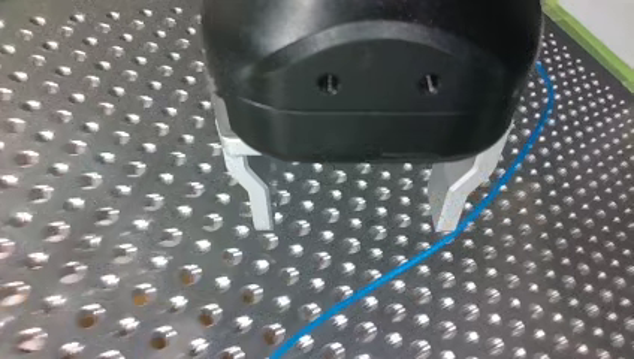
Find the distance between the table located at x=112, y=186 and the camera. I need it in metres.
0.208 m.
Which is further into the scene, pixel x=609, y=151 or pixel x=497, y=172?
Pixel x=609, y=151.
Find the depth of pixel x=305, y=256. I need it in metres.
0.223 m.
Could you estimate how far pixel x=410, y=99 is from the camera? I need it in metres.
0.080 m.
